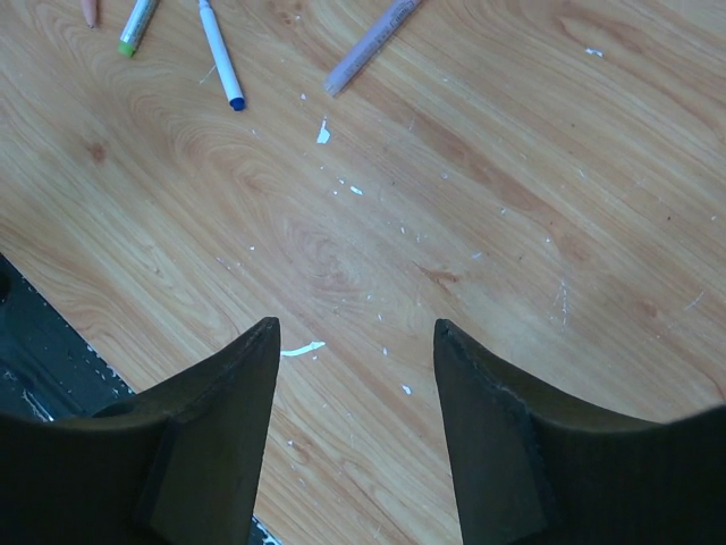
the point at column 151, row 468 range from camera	6.0 cm
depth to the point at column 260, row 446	12.2 cm
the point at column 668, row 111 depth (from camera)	23.2 cm
